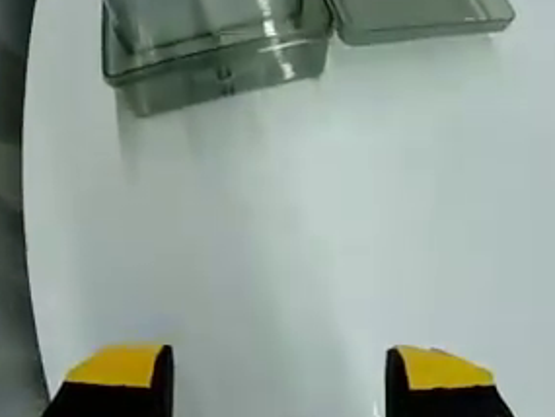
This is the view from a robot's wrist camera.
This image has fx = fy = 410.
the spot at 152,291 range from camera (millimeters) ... 193
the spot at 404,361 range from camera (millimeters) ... 96
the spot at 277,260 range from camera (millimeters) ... 196
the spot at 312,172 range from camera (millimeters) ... 207
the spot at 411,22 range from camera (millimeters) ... 201
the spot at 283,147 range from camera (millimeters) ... 211
